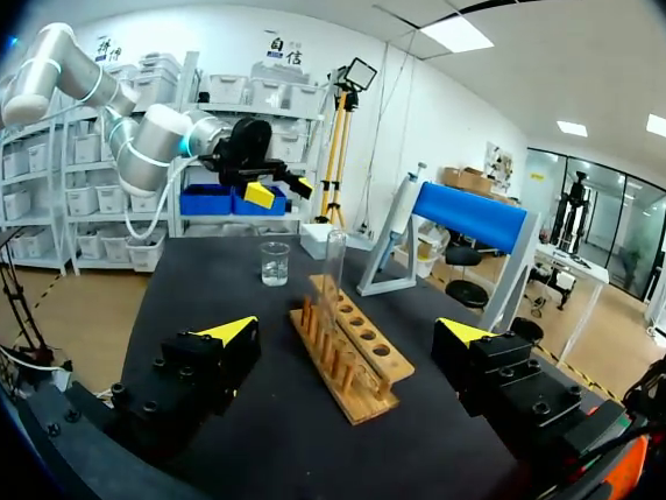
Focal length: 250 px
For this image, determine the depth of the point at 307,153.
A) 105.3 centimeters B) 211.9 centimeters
B) 211.9 centimeters
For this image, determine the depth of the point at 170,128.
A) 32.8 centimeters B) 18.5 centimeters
A) 32.8 centimeters
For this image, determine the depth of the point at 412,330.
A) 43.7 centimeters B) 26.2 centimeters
A) 43.7 centimeters
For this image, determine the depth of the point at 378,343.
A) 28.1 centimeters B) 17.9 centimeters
A) 28.1 centimeters
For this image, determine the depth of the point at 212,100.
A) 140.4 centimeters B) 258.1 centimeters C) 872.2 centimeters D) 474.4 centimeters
A) 140.4 centimeters
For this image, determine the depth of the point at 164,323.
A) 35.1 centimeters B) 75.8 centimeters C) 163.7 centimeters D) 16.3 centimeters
A) 35.1 centimeters
